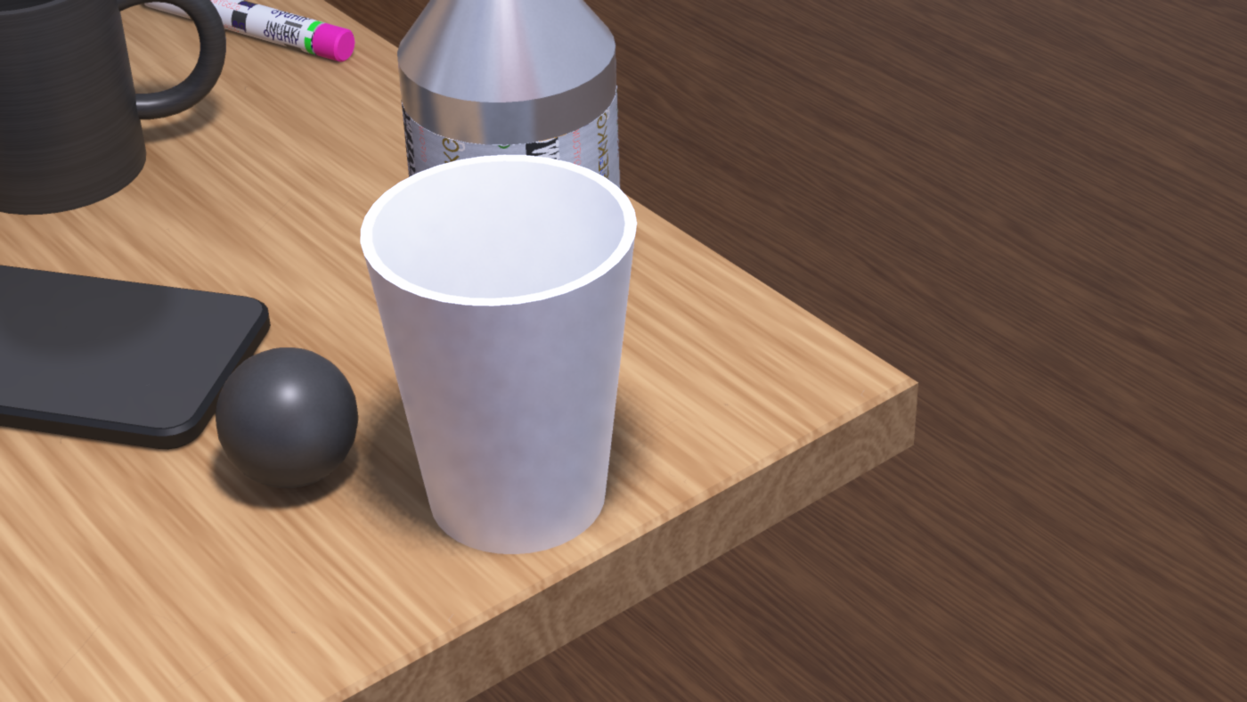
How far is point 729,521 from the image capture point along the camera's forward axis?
2.109 ft

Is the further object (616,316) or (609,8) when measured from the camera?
(609,8)

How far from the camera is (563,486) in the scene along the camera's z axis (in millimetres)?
596

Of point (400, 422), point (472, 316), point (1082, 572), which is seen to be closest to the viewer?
point (472, 316)

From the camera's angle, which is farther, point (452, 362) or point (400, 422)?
point (400, 422)

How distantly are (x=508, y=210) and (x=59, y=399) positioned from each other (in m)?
0.165

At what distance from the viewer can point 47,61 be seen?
73.3cm

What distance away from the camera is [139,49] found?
0.869m

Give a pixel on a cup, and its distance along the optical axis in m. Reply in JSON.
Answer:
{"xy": [507, 361], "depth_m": 0.556}

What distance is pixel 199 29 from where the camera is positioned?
2.540ft

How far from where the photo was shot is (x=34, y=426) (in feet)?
2.160

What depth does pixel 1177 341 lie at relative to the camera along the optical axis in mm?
2087

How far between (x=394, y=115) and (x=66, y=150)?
13.1cm

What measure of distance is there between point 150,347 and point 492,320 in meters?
0.183

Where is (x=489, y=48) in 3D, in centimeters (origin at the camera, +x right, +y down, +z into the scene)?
(-4.0, -9.0, 61.8)

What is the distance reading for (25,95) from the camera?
0.737m

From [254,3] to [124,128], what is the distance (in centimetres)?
12.3

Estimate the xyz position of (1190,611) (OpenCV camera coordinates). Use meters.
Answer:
(0.485, 0.223, 1.774)
